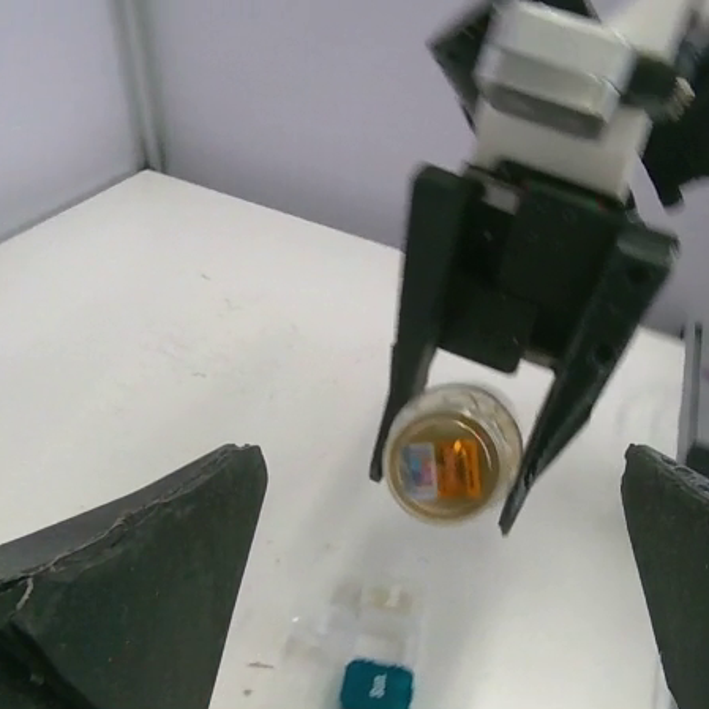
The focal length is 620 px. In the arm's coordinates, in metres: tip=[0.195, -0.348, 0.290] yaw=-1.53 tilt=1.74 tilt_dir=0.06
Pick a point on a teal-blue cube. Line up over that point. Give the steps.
Teal-blue cube: pixel (376, 687)
Going straight down, the gripper lands: below the image
Offset right in the image ≈ -0.009 m
Offset up in the image ≈ 0.051 m
Image right, in the arm's axes = (cos(yaw), sin(yaw)) = (cos(-1.53), sin(-1.53)) = (0.041, -0.999)
Image up, in the arm's axes = (-sin(yaw), cos(yaw)) = (0.999, 0.041)
Move = offset right * image right + offset up * image up = -0.009 * (0.041, -0.999) + 0.051 * (0.999, 0.041) = (0.051, 0.011) m
New position = tip + move = (0.195, -0.348) + (0.051, 0.011) = (0.246, -0.337) m
Length of the move = sqrt(0.051^2 + 0.011^2) = 0.052 m
Lined up already (within 0.02 m)? 0.052 >= 0.02, so no
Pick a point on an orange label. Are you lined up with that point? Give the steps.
Orange label: pixel (460, 480)
Going straight down, the gripper lands: below the image
Offset right in the image ≈ 0.011 m
Offset up in the image ≈ 0.031 m
Image right, in the arm's axes = (cos(yaw), sin(yaw)) = (cos(-1.53), sin(-1.53)) = (0.041, -0.999)
Image up, in the arm's axes = (-sin(yaw), cos(yaw)) = (0.999, 0.041)
Move = offset right * image right + offset up * image up = 0.011 * (0.041, -0.999) + 0.031 * (0.999, 0.041) = (0.031, -0.010) m
New position = tip + move = (0.195, -0.348) + (0.031, -0.010) = (0.226, -0.358) m
Length of the move = sqrt(0.031^2 + (-0.010)^2) = 0.033 m
Lined up (within 0.02 m)? 0.033 >= 0.02, so no
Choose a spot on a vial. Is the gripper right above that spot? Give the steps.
Vial: pixel (453, 450)
Going straight down, the gripper lands: below the image
Offset right in the image ≈ 0.007 m
Offset up in the image ≈ 0.036 m
Image right, in the arm's axes = (cos(yaw), sin(yaw)) = (cos(-1.53), sin(-1.53)) = (0.041, -0.999)
Image up, in the arm's axes = (-sin(yaw), cos(yaw)) = (0.999, 0.041)
Move = offset right * image right + offset up * image up = 0.007 * (0.041, -0.999) + 0.036 * (0.999, 0.041) = (0.036, -0.006) m
New position = tip + move = (0.195, -0.348) + (0.036, -0.006) = (0.231, -0.354) m
Length of the move = sqrt(0.036^2 + (-0.006)^2) = 0.036 m
Lined up (within 0.02 m)? 0.036 >= 0.02, so no
